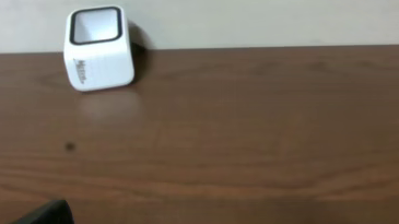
For my lab report, what is the width of the scanner at x=99, y=47?
9.0 centimetres
Looking at this photo, what's the depth of the scanner at x=99, y=47?
47.9 centimetres
